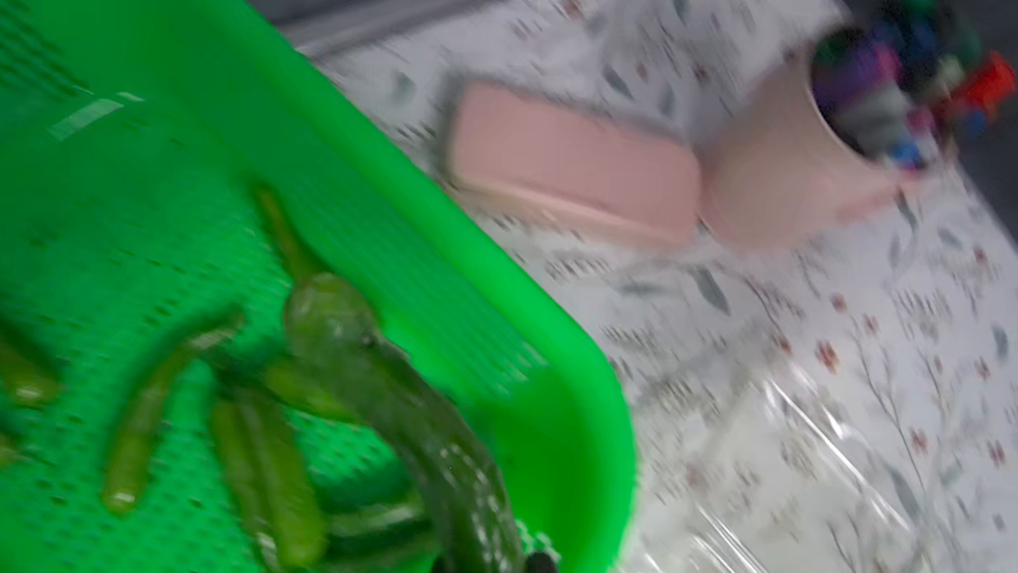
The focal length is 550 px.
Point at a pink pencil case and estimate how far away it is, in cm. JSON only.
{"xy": [547, 164], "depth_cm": 33.8}
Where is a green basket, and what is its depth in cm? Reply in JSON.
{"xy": [5, 113], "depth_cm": 28.6}
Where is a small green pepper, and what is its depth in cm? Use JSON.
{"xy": [136, 435], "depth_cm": 26.0}
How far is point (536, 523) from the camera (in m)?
0.251
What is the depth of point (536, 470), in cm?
27.2
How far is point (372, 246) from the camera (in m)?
0.281
